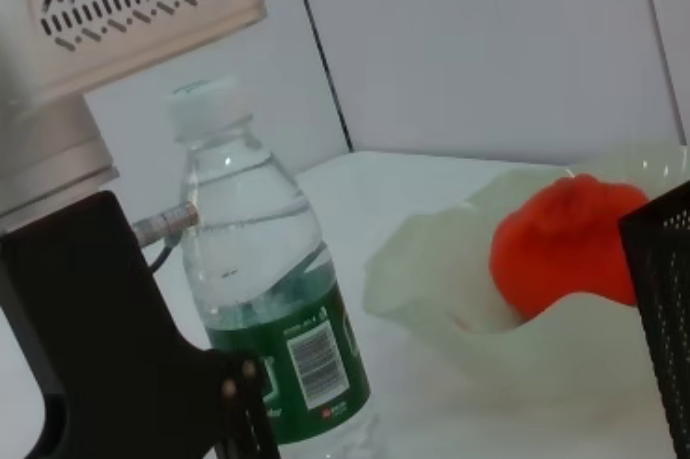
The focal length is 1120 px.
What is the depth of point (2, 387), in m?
0.72
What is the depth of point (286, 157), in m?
1.04
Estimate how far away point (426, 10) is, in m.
0.91
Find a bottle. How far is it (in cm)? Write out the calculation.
Position in the image: (275, 312)
Opposite edges: (197, 307), (332, 265)
Apparent size = sqrt((332 - 197)**2 + (307 - 265)**2) = 141 px
Physical size ~ 5.8 cm
Depth = focal length * physical size / apparent size = 1120 * 5.8 / 141 = 46.1 cm
